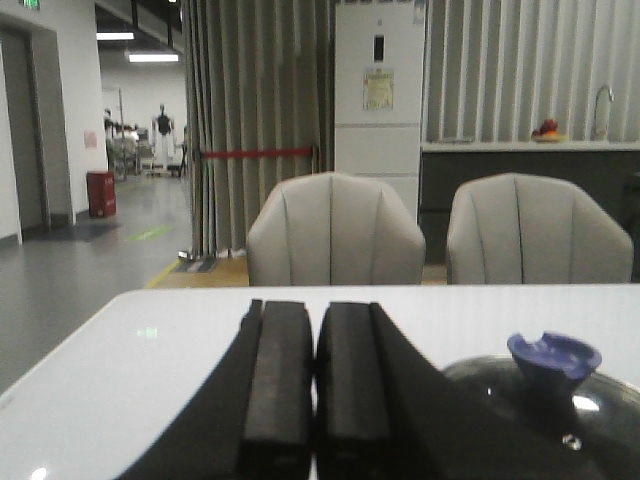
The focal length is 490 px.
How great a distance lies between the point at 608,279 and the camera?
124.7 cm

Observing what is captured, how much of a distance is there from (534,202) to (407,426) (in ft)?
4.614

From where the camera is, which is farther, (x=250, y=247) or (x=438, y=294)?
(x=250, y=247)

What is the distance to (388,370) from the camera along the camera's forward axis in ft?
0.288

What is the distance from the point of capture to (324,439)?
0.079 metres

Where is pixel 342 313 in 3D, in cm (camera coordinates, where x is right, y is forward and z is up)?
(0.5, 10.9, -2.1)

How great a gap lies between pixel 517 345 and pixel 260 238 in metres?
0.962

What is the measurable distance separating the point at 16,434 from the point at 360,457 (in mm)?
523

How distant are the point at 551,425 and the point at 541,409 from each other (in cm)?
1.7

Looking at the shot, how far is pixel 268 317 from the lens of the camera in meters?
0.106

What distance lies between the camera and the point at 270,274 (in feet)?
4.203

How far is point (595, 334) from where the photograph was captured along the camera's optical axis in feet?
2.319

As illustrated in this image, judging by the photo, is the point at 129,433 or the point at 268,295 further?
the point at 268,295

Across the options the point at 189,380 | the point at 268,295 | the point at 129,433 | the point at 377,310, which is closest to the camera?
the point at 377,310

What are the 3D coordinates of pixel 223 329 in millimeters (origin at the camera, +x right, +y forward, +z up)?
(-141, 714, -162)

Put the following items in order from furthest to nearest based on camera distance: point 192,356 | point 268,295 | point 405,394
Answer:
1. point 268,295
2. point 192,356
3. point 405,394

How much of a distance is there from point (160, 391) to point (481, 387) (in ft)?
1.136

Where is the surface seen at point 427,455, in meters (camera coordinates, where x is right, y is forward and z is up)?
(0.014, 0.066, -0.032)

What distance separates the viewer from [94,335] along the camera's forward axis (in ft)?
2.218

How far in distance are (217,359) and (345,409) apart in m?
0.578

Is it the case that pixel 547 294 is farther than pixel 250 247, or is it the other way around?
pixel 250 247

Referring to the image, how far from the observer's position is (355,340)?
0.328ft

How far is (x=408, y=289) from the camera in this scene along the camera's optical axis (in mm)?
893
